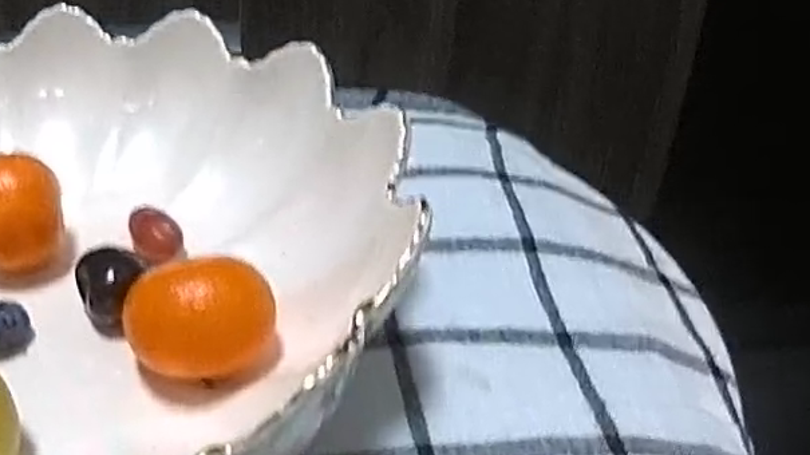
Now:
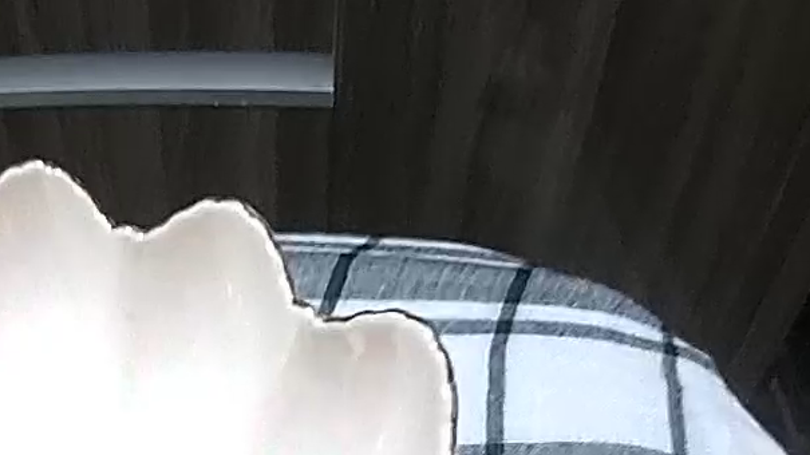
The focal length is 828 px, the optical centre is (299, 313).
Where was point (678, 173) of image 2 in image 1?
[527, 110]
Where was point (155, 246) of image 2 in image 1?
[140, 50]
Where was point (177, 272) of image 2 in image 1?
[155, 63]
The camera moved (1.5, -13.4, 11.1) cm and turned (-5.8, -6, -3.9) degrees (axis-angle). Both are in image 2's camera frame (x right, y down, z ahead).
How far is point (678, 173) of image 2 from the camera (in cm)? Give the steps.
Same point in image 1: (527, 110)
Lens distortion: too large to triangulate
Depth ≈ 56.0 cm
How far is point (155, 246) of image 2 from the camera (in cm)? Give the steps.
Same point in image 1: (140, 50)
Lens distortion: too large to triangulate
Depth ≈ 22.6 cm
